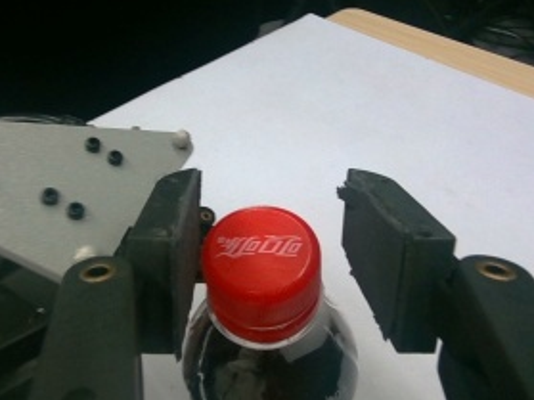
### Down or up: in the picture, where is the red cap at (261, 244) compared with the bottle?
up

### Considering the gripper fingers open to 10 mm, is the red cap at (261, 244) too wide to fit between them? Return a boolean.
true

